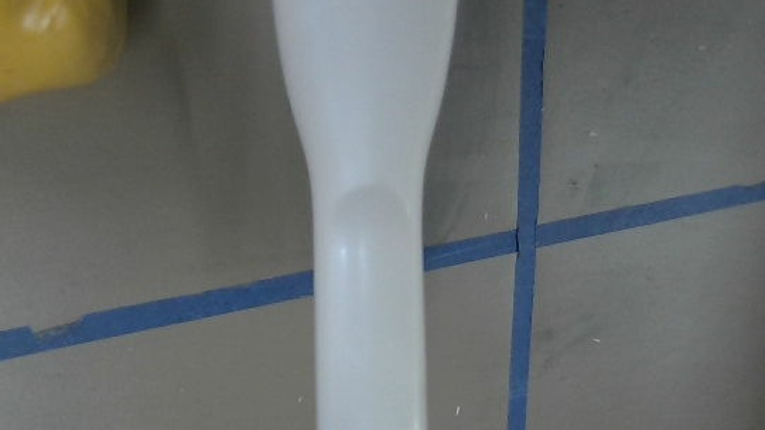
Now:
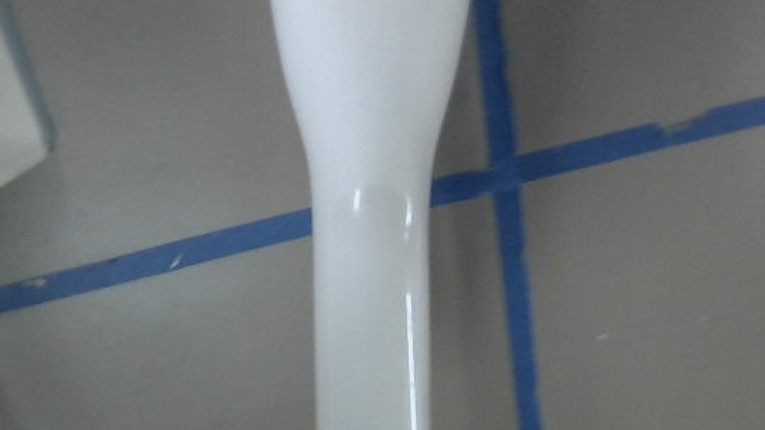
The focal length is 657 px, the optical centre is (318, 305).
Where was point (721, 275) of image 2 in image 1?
out of view
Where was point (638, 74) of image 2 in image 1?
out of view
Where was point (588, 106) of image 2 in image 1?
out of view
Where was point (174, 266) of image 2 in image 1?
out of view
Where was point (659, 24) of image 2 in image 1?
[12, 232]
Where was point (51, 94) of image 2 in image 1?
out of view
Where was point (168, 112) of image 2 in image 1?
out of view
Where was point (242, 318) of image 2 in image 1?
out of view
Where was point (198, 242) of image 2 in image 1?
out of view
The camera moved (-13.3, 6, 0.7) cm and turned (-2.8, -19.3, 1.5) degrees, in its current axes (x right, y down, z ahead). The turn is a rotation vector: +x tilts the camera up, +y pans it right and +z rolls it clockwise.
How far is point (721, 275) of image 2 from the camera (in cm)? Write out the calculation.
In image 1: out of view, so can't triangulate
Depth by eye ~ 24.7 cm
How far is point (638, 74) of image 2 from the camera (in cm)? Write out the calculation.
In image 1: out of view, so can't triangulate
Depth by eye ~ 21.7 cm
